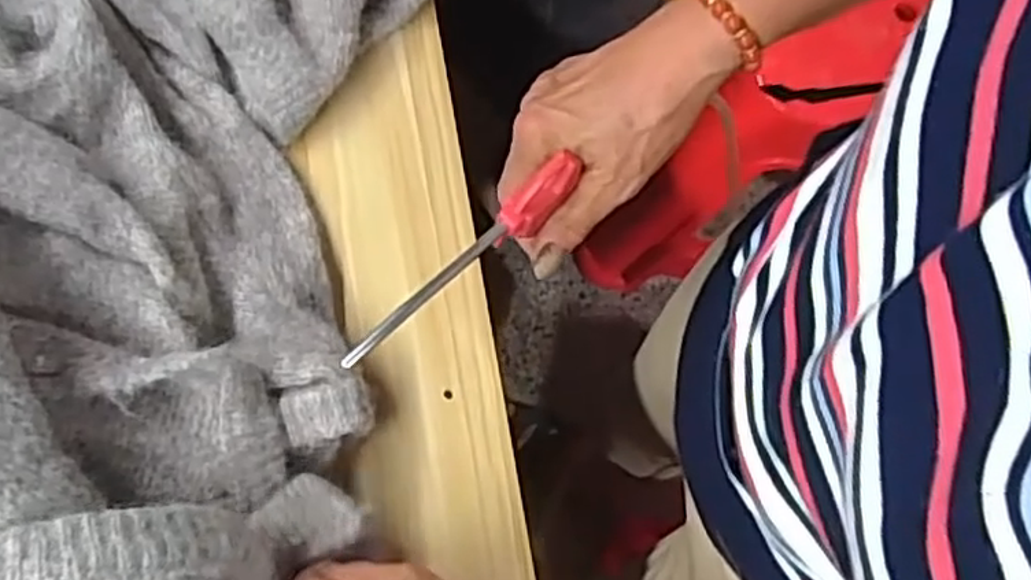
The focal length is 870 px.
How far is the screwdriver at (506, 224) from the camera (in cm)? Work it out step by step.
Edges: (352, 371), (574, 156)
True size parallel to the image plane ≈ 14.6 cm
Size in the image = √((574 - 352)² + (371 - 156)²) = 309 px
Distance = focal length × true size / size in the image = 870 × 14.6 / 309 = 41.1 cm
